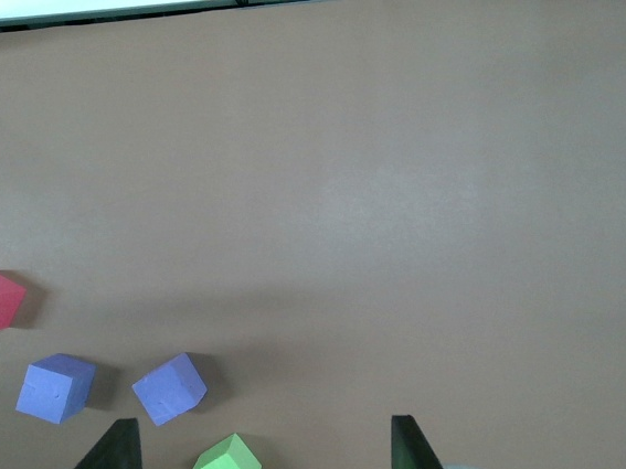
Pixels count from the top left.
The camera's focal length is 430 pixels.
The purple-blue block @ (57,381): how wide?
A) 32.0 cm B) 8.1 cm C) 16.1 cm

B)

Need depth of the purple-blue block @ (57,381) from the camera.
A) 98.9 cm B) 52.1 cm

B)

